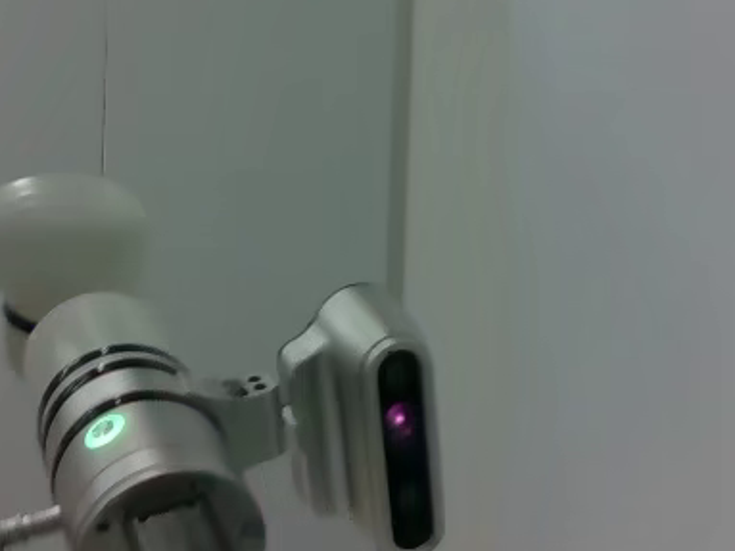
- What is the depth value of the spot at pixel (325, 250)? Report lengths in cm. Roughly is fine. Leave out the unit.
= 132
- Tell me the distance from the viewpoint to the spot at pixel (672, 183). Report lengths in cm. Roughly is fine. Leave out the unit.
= 78
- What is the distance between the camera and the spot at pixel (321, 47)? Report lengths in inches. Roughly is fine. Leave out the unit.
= 51
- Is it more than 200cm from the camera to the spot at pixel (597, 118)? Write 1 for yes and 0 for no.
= 0
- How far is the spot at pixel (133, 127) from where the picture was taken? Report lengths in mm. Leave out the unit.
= 1282
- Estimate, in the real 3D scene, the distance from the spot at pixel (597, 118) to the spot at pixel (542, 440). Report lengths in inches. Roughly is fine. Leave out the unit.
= 10
